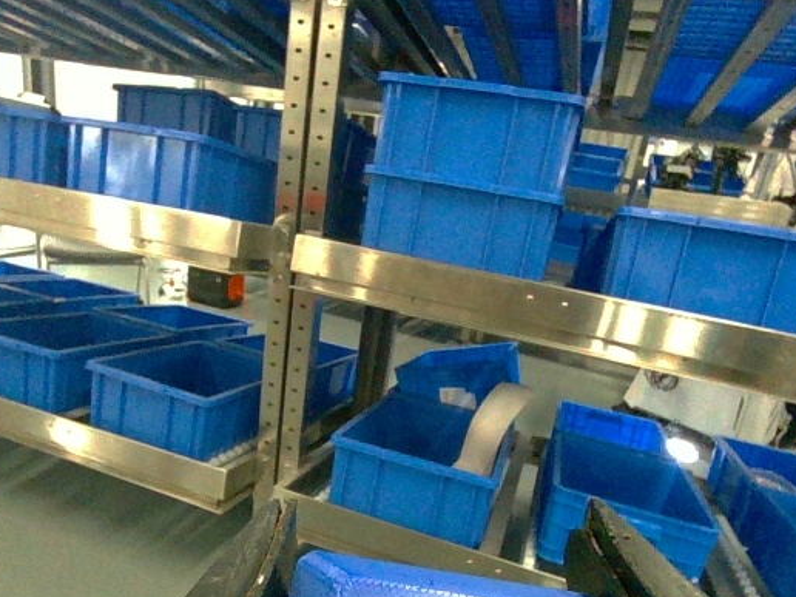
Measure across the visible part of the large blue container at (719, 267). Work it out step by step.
Physical span ≈ 15.8 cm
Opposite edges: (709, 316), (729, 220)
Span in the image = √((729 - 709)² + (316 - 220)²) = 98 px
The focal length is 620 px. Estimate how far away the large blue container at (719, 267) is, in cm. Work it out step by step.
Depth = focal length · physical span / span in the image = 620 · 15.8 / 98 = 100.0 cm
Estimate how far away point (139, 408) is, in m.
1.518
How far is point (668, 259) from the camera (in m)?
1.022
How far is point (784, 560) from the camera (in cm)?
131.0
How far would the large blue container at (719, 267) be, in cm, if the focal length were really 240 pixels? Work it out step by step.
Depth = focal length · physical span / span in the image = 240 · 15.8 / 98 = 38.7 cm
